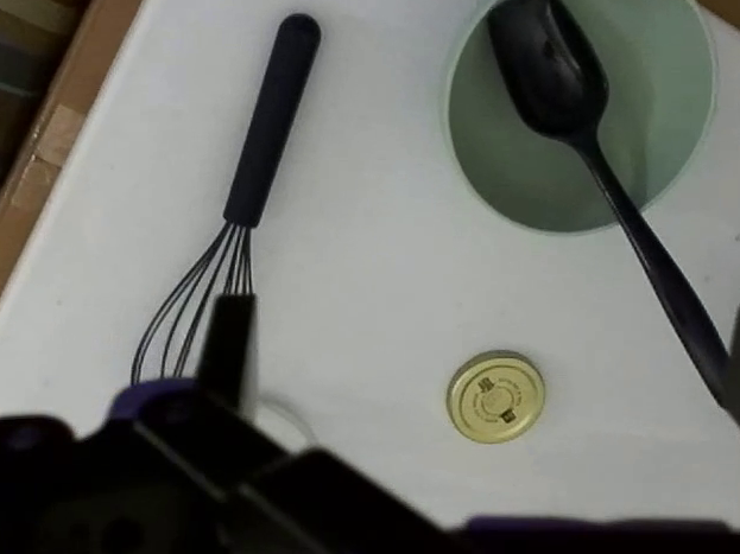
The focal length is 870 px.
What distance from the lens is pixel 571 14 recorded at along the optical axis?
490mm

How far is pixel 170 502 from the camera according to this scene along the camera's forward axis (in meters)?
0.11

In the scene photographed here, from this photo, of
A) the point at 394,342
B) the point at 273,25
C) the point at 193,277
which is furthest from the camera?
the point at 394,342

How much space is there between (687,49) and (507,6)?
100 mm

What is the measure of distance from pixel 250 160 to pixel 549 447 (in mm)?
298

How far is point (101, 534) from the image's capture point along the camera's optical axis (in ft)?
0.37

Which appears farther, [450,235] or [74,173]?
[450,235]

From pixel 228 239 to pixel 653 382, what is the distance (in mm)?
313

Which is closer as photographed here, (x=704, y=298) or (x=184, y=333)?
(x=184, y=333)

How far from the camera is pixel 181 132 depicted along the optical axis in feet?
1.61

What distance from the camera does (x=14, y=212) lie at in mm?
527

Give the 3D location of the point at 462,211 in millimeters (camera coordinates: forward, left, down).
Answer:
(542, -57, -41)

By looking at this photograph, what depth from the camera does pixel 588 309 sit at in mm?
584

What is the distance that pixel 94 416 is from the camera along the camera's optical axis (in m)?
0.55

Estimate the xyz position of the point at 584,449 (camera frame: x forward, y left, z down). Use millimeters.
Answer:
(626, -151, 121)

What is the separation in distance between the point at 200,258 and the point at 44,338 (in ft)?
0.35

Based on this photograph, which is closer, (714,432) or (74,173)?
(74,173)

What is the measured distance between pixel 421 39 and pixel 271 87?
93mm

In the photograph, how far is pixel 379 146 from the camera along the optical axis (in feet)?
1.69

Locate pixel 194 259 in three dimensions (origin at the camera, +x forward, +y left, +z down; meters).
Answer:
(0.521, 0.106, -0.011)

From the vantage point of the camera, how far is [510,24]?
1.591 feet

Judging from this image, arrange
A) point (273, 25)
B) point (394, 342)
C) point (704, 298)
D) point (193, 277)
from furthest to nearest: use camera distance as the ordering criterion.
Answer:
point (704, 298)
point (394, 342)
point (193, 277)
point (273, 25)

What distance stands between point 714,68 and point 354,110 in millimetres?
197
